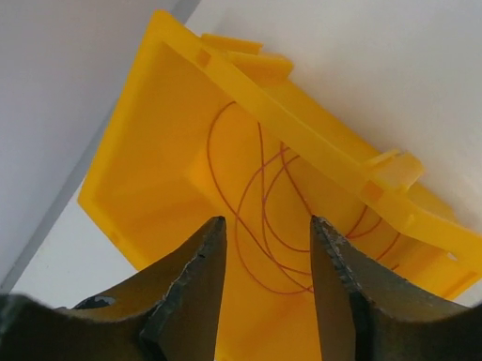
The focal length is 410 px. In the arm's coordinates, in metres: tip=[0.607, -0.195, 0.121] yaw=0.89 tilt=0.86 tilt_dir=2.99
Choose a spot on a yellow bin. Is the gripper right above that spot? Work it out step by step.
Yellow bin: pixel (224, 144)
Going straight down, the gripper lands at: (356, 187)
Offset right in the picture: about -0.089 m
Offset up in the picture: about 0.021 m
Picture right, in the arm's axes = (cos(yaw), sin(yaw)) = (cos(0.89), sin(0.89)) = (0.629, 0.777)
Picture up, in the arm's axes = (-sin(yaw), cos(yaw)) = (-0.777, 0.629)
Move = offset right * picture right + offset up * picture up = -0.089 * (0.629, 0.777) + 0.021 * (-0.777, 0.629) = (-0.072, -0.056) m
New position = tip + move = (0.607, -0.195) + (-0.072, -0.056) = (0.535, -0.251) m
Distance to move = sqrt((-0.072)^2 + (-0.056)^2) = 0.091 m
Lined up (within 0.02 m)? 0.091 >= 0.02, so no
